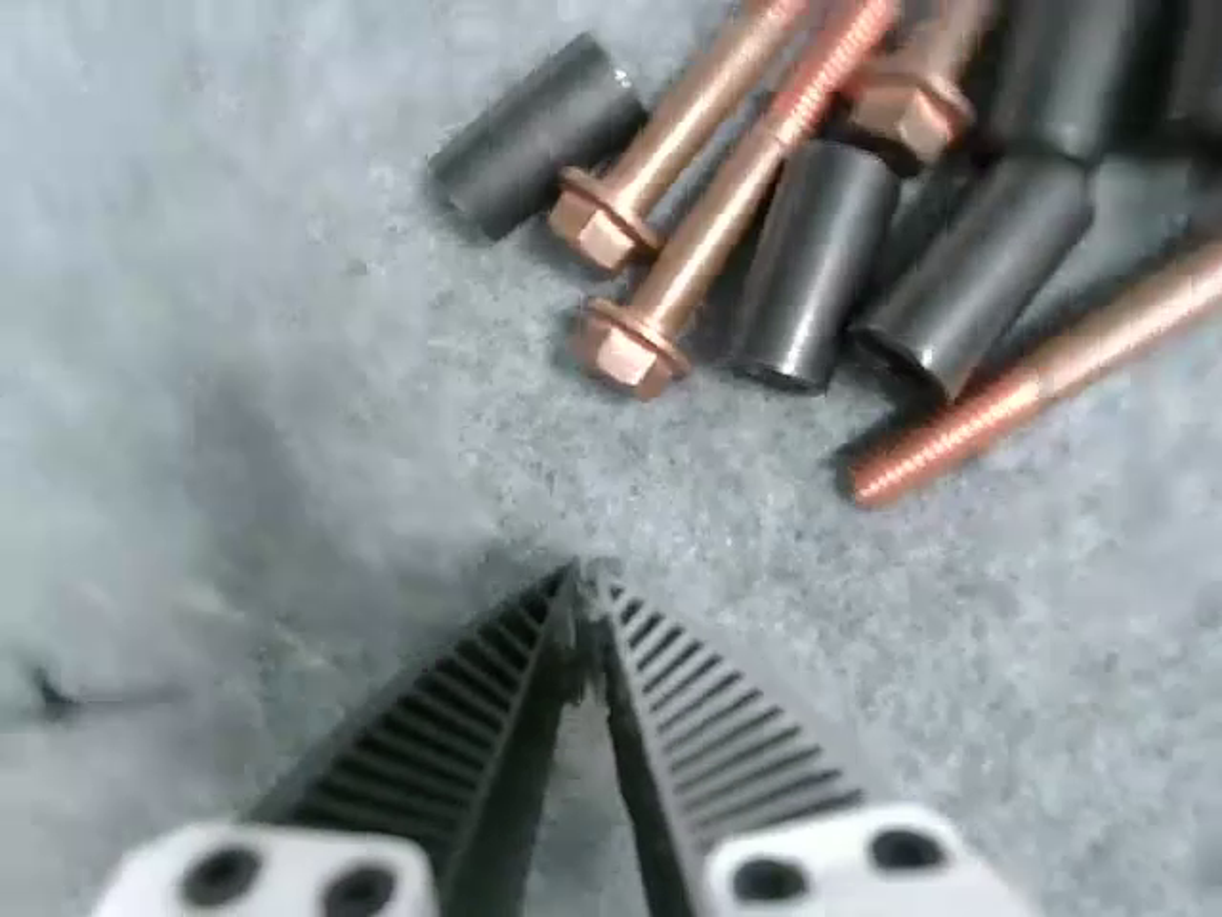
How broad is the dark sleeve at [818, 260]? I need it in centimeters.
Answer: About 1.6 cm across.
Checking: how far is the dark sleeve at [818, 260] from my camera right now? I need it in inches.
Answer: About 4.8 in.
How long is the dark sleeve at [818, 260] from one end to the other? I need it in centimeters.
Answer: 3.4 cm, roughly.
